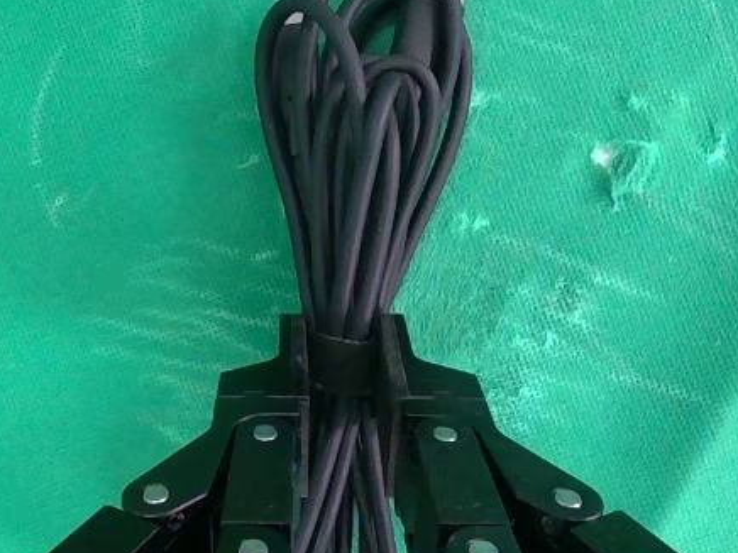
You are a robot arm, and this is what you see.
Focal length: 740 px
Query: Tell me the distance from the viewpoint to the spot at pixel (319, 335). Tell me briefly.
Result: Close to 6.2 inches.
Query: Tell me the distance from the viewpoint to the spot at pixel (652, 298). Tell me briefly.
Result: Close to 8.2 inches.
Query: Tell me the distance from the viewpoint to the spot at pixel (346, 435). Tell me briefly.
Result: Close to 6.3 inches.
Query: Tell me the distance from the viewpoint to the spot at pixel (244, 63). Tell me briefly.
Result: Close to 7.4 inches.
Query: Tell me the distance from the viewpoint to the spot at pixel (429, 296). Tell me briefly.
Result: Close to 8.0 inches.
